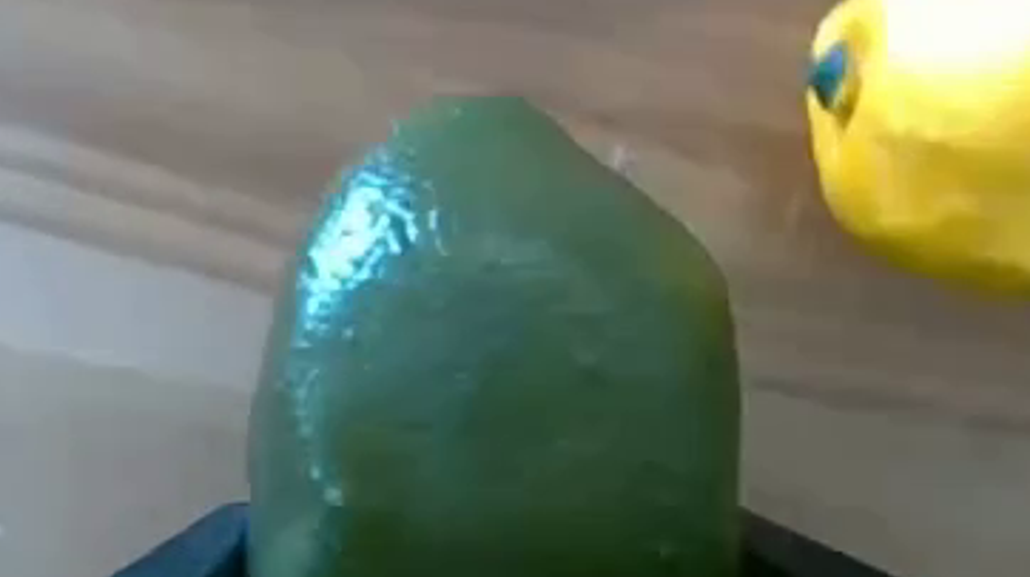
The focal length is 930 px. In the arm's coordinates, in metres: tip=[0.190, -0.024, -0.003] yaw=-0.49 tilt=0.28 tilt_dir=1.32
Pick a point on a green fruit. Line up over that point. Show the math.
Green fruit: pixel (496, 405)
Spot straight below the gripper: (493, 541)
Gap right in the image: about -0.001 m
Gap up in the image: about 0.020 m
Image right, in the arm's axes = (cos(yaw), sin(yaw)) = (cos(-0.49), sin(-0.49)) = (0.882, -0.471)
Image up, in the arm's axes = (-sin(yaw), cos(yaw)) = (0.471, 0.882)
Move = gap right * image right + gap up * image up = -0.001 * (0.882, -0.471) + 0.020 * (0.471, 0.882) = (0.009, 0.018) m
New position = tip + move = (0.190, -0.024) + (0.009, 0.018) = (0.199, -0.006) m
Length of the move = sqrt(0.009^2 + 0.018^2) = 0.02012 m
Lined up before moving (within 0.02 m)? 0.02012 >= 0.02, so no
